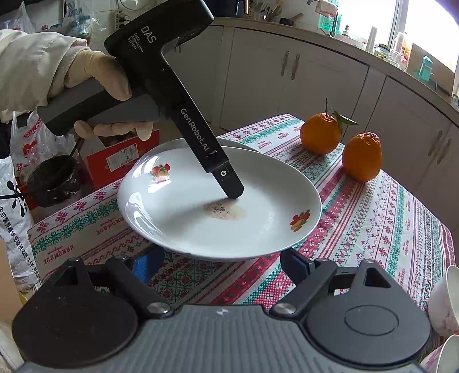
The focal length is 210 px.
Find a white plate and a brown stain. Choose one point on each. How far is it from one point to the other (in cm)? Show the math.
White plate: at (180, 209), depth ≈ 17.5 cm
Brown stain: at (225, 209), depth ≈ 17.7 cm
Difference in the image plane ≈ 3.7 cm
Depth difference = 17.7 - 17.5 = 0.2 cm
Total distance = √(difference in the image plane² + depth difference²) = √(3.7² + 0.2²) = 3.7 cm
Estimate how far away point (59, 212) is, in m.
0.208
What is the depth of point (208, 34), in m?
1.047
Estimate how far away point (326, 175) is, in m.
0.342
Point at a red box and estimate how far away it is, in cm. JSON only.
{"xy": [107, 165], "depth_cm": 70.5}
